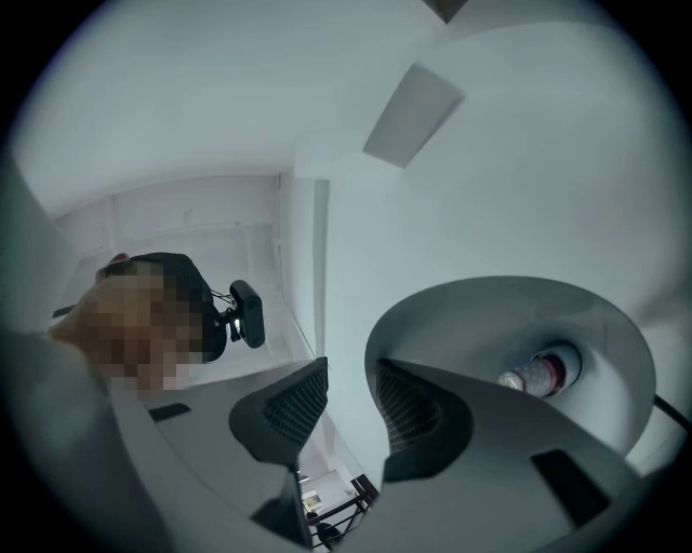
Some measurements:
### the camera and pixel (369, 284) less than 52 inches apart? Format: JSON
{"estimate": true}

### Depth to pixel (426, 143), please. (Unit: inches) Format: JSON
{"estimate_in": 11.3}

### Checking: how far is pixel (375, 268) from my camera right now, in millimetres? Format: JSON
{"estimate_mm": 516}

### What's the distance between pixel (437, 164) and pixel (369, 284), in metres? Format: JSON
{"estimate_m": 0.400}

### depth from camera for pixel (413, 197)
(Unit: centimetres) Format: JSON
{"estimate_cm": 35.3}

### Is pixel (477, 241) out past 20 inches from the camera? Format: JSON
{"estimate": false}

